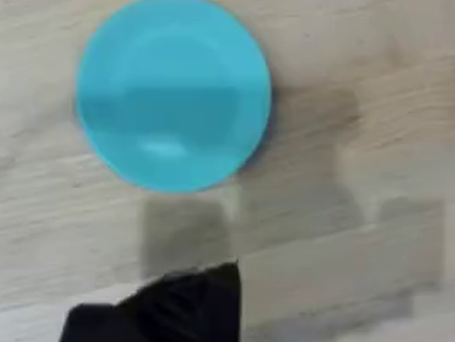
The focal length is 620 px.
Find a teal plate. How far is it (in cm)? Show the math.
Position in the image: (173, 90)
Opposite edges: (75, 93), (271, 93)
Size in the image = 271 - 75 = 196 px
Real size: about 11.7 cm
Depth = focal length * real size / size in the image = 620 * 11.7 / 196 = 37.0 cm
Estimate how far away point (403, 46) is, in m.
0.382
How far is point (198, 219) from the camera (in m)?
0.385
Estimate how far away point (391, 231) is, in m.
0.396
